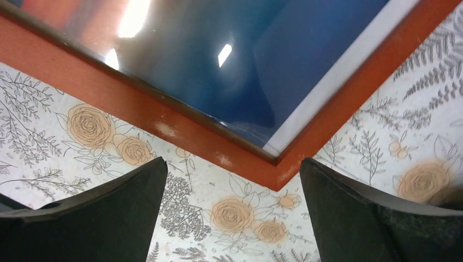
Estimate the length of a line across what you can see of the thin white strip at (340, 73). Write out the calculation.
True size ~ 1.5 cm
Edge pixels: (332, 66), (347, 79)
Size in pixels = sqrt((347 - 332)**2 + (79 - 66)**2) = 20 px
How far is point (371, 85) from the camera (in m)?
0.174
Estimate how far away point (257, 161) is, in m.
0.196
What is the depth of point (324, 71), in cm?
17.3
